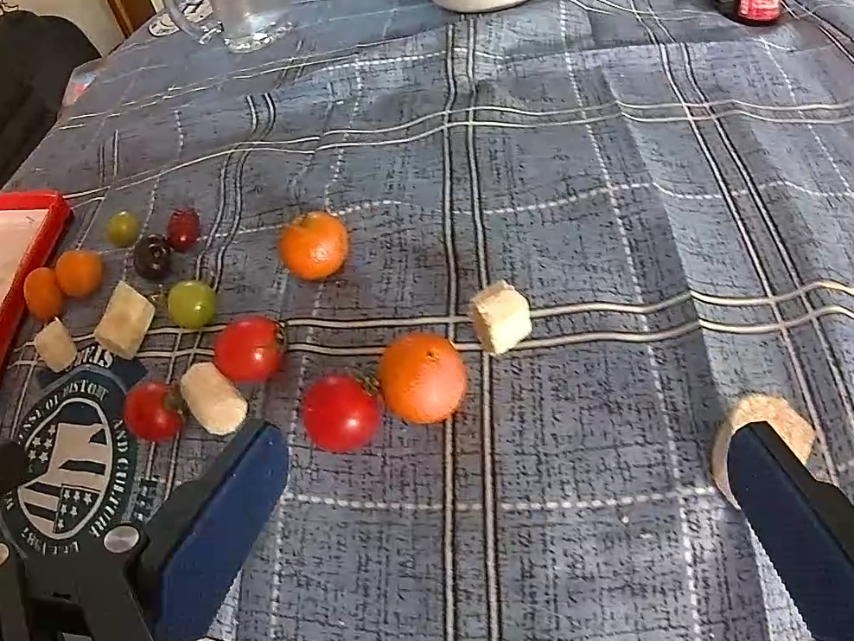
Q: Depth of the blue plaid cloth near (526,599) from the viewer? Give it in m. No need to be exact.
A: roughly 0.16 m
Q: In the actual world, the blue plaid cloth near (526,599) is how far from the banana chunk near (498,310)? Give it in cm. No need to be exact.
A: roughly 11 cm
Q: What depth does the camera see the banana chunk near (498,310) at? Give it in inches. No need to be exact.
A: roughly 9 in
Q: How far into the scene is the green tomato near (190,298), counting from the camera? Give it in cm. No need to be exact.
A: roughly 24 cm
